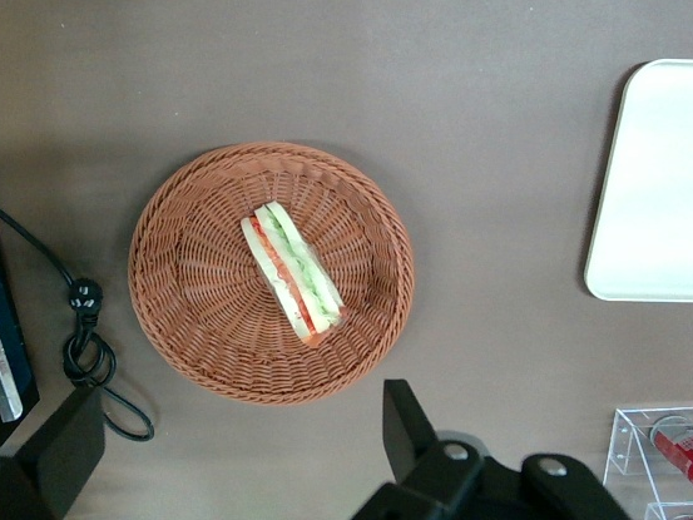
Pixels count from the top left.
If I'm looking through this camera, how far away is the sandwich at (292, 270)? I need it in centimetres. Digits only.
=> 45.9
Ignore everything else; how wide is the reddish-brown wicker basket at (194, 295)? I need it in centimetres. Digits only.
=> 29.0
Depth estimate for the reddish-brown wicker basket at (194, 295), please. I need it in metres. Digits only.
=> 0.547
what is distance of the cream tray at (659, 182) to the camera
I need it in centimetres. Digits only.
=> 52.6
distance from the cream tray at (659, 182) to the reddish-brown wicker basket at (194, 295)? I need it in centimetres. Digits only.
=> 52.6
